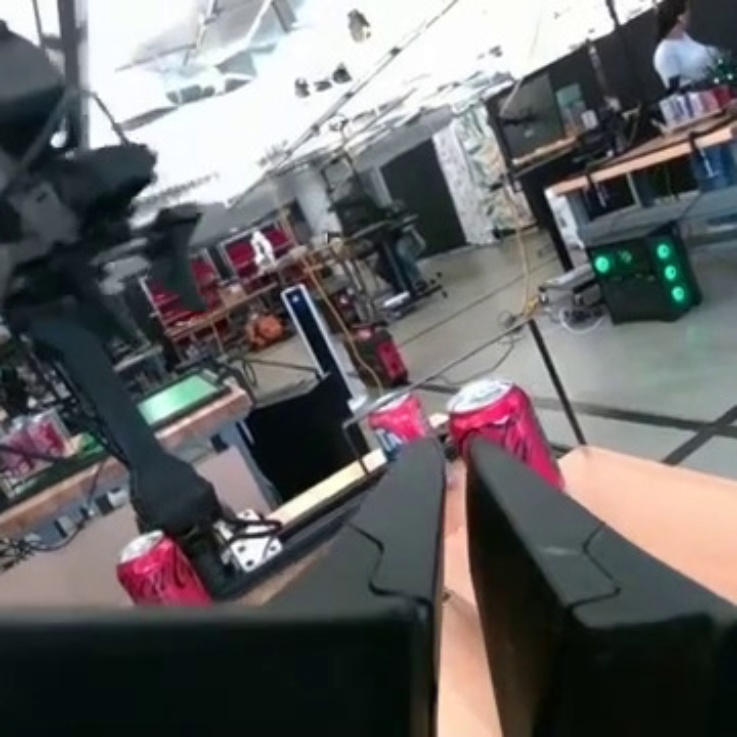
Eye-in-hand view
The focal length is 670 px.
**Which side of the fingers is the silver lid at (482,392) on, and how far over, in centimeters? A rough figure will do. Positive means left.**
-6

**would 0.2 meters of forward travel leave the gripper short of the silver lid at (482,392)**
yes

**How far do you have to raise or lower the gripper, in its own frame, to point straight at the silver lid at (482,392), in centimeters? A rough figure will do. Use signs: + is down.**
14

